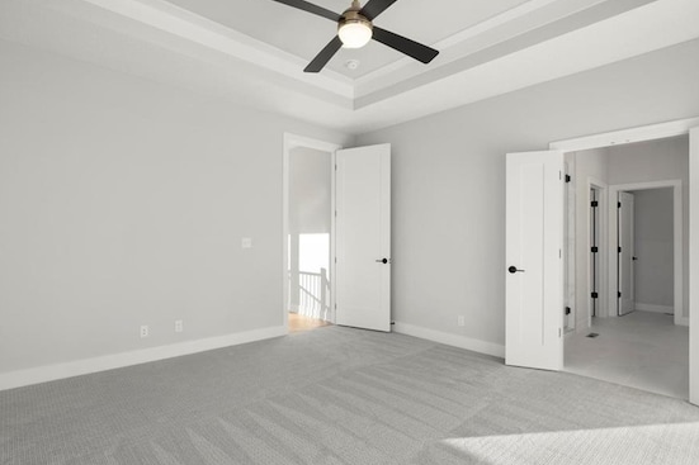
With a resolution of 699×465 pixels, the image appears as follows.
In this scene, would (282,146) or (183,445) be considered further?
(282,146)

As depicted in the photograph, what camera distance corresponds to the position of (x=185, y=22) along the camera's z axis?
129 inches

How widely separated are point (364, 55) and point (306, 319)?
3.90 metres

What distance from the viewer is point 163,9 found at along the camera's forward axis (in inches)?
123

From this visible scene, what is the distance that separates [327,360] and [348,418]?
1302 mm

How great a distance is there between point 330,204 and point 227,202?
1.92 metres

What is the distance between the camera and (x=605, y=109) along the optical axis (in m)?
3.54

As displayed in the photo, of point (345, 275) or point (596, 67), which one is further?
point (345, 275)

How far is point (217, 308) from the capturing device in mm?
4378

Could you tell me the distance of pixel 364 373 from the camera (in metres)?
3.53

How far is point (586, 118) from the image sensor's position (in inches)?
144

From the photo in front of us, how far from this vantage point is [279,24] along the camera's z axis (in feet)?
11.1

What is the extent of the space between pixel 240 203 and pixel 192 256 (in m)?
0.85

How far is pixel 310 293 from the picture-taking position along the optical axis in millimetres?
6421

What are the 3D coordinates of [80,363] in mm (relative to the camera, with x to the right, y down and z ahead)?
(-2424, 1180, 3420)

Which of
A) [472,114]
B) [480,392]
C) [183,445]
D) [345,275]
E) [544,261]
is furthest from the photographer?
[345,275]

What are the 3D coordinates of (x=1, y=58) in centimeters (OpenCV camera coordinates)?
(-282, -140, 312)

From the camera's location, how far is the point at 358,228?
5414 millimetres

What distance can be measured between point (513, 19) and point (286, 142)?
288cm

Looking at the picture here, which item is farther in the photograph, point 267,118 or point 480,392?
point 267,118

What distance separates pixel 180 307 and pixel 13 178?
184 centimetres

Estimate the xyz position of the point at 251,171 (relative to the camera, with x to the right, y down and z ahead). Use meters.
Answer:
(-1.19, -0.74, 4.71)

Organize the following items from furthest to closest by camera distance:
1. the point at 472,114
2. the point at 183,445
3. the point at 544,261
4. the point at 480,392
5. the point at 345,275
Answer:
the point at 345,275 → the point at 472,114 → the point at 544,261 → the point at 480,392 → the point at 183,445
